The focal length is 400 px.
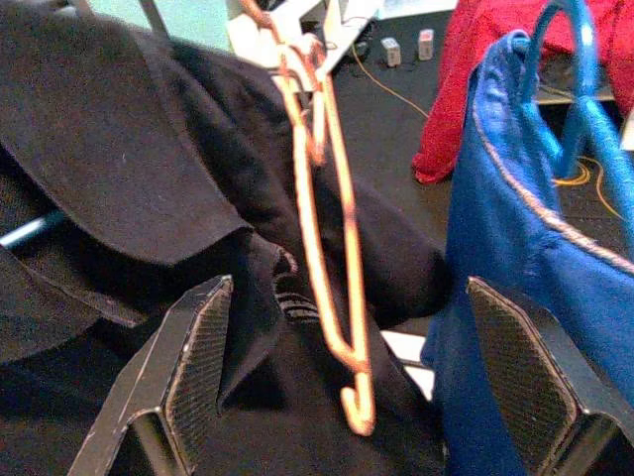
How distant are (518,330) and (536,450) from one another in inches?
0.88

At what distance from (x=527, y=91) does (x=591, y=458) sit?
183 mm

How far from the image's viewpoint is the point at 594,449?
0.067 metres

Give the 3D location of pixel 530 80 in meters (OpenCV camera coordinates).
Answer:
(0.105, -0.074, 0.200)

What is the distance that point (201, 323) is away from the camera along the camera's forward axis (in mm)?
86

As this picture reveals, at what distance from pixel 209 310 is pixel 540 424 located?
70mm

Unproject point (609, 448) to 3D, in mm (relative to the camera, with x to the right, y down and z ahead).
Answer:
(47, 35, 66)

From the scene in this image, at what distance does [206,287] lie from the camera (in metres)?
0.102

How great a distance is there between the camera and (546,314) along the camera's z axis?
8.7 centimetres

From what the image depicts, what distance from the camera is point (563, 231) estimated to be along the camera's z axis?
146mm

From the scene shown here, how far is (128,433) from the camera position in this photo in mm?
64

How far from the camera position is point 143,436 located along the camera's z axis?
6.6 cm

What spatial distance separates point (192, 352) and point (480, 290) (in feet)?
0.235

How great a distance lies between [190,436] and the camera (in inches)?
3.03

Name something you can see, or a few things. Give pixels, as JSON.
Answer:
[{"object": "orange hanger", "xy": [322, 239]}]
